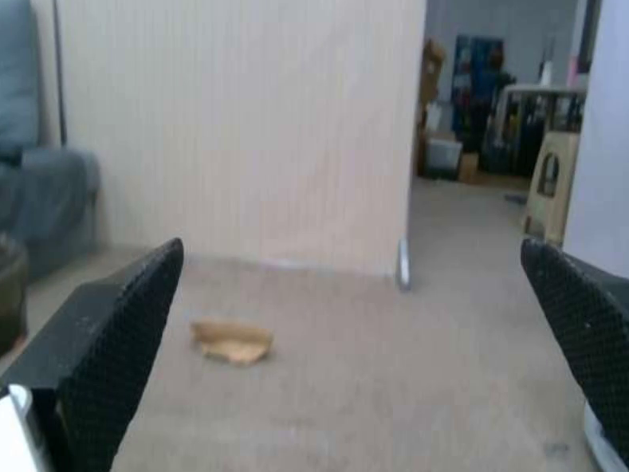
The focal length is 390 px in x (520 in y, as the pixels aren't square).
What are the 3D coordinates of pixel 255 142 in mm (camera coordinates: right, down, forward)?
(-223, -265, 1467)

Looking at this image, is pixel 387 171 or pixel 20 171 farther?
pixel 387 171

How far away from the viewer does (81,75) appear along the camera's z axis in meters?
1.45

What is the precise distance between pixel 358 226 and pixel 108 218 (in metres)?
1.00

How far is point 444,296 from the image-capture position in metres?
1.35

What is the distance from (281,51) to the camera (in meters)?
1.39

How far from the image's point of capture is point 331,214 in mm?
1512

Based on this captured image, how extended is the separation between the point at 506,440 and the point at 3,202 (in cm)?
127.9

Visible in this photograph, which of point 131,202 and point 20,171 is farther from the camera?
point 131,202

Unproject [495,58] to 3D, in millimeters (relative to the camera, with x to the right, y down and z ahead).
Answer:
(2705, -1997, 5807)

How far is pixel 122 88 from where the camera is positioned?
1.45 meters

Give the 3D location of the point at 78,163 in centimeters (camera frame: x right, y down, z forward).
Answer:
(-83.3, -19.3, 137.5)

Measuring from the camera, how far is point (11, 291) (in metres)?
0.54

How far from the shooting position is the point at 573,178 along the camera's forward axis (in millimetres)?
2065

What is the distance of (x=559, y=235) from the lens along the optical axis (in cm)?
201.9

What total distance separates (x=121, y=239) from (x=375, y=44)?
114.5 cm

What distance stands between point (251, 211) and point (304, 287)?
352mm

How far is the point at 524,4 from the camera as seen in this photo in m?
5.82

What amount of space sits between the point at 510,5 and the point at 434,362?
6.13m

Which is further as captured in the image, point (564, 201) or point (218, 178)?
point (564, 201)

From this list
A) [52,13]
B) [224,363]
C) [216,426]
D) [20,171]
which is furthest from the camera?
[52,13]

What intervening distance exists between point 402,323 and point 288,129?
0.68m

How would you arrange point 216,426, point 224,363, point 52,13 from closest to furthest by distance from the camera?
point 216,426, point 224,363, point 52,13
